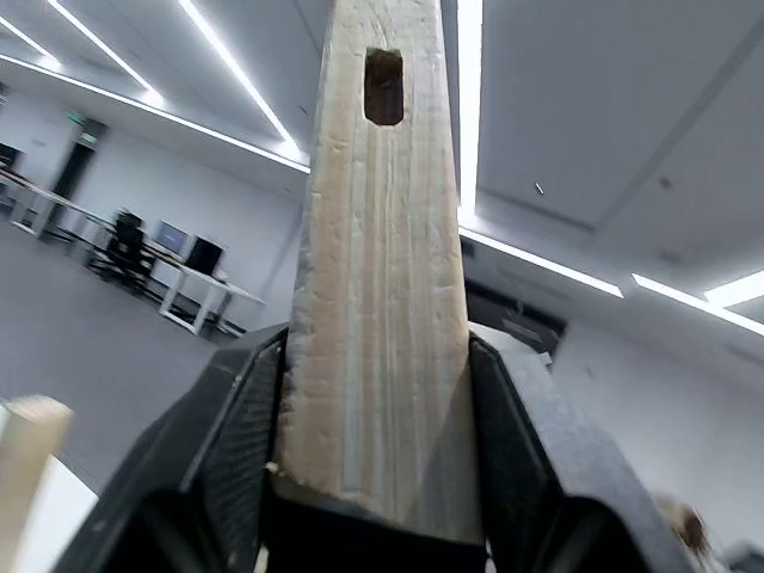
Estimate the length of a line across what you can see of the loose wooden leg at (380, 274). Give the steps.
Physical span ≈ 3.9 cm
Opposite edges: (297, 280), (462, 269)
Span in the image = √((462 - 297)² + (280 - 269)²) = 165 px
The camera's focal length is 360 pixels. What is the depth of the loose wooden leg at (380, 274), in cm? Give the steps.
Distance from the camera = focal length × physical span / span in the image = 360 × 3.9 / 165 = 8.5 cm
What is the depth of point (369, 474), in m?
0.070
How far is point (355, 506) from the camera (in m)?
0.068
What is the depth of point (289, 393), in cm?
7.4
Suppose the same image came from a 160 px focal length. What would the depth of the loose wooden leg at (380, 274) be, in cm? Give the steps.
Distance from the camera = focal length × physical span / span in the image = 160 × 3.9 / 165 = 3.8 cm
